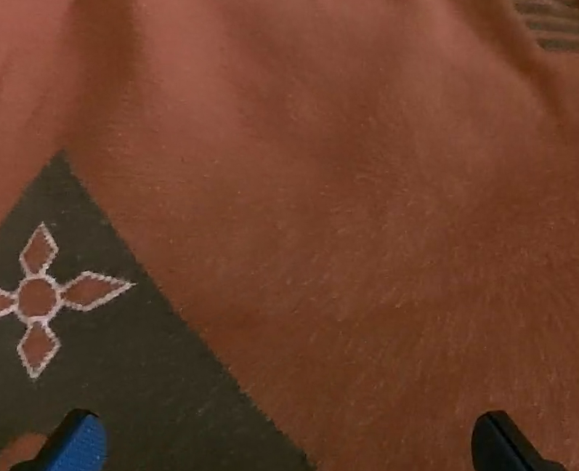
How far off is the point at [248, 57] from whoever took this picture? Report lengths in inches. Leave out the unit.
7.2
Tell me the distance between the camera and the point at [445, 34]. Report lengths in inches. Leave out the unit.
7.7
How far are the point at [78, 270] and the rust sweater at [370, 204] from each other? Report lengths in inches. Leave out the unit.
4.1
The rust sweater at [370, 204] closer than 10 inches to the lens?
Yep
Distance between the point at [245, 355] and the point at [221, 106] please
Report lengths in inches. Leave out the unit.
3.9
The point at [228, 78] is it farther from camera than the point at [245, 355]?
Yep
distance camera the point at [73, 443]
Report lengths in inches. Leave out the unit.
3.2
